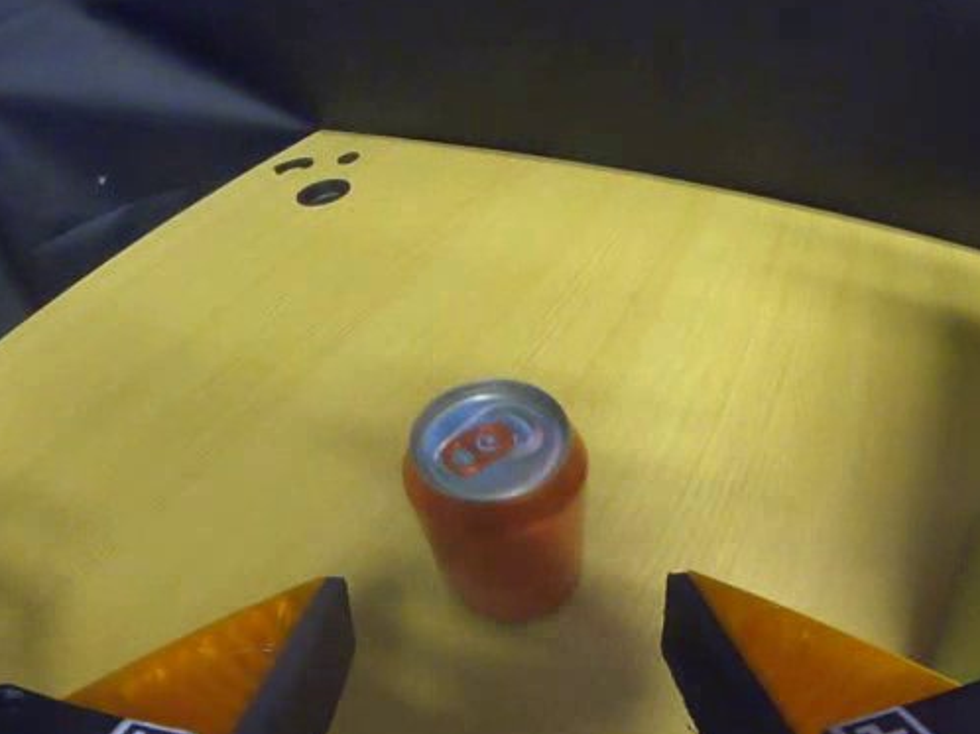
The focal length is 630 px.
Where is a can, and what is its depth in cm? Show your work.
Pixel: (490, 467)
Edge pixels: (412, 500), (581, 500)
Span in the image = 581 - 412 = 169 px
Real span: about 5.3 cm
Depth = focal length * real span / span in the image = 630 * 5.3 / 169 = 19.8 cm
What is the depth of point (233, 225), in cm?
57.8
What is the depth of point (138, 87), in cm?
63.4
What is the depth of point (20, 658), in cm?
22.4
